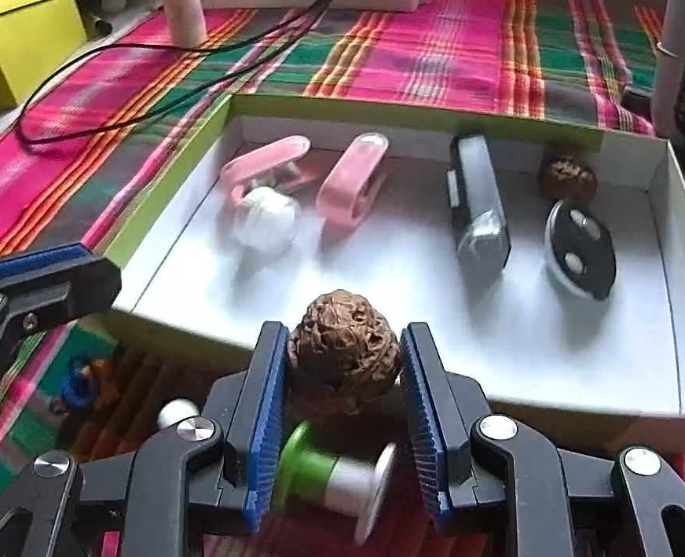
What's the camera depth reading for the surface at column 279, row 339? Reply in plain English.
Answer: Seen from the camera, the surface at column 279, row 339 lies at a depth of 4.5in.
Is the surface at column 492, row 128 nearer the camera than the surface at column 439, row 384 is? (yes/no)
Answer: no
So is the surface at column 71, row 67 further from the camera than 10in, would you say? (yes/no)
Answer: yes
Is it the surface at column 38, row 67 or the surface at column 161, row 386 that's closer to the camera? Reply in plain English.
Answer: The nearer to the camera, of the surface at column 38, row 67 and the surface at column 161, row 386, is the surface at column 161, row 386.
what depth is the surface at column 274, row 162 at
Reply in plain English.
Answer: In camera coordinates, the surface at column 274, row 162 has a depth of 8.9in.
Kindly provide the distance between the surface at column 279, row 339 and the surface at column 492, row 128. Reply in plain English.
Answer: Measured point to point, the surface at column 279, row 339 and the surface at column 492, row 128 are 6.5in apart.
How far from the surface at column 71, row 67 is the surface at column 161, row 386? Reply in plain English.
Answer: Measured point to point, the surface at column 161, row 386 and the surface at column 71, row 67 are 15.1in apart.
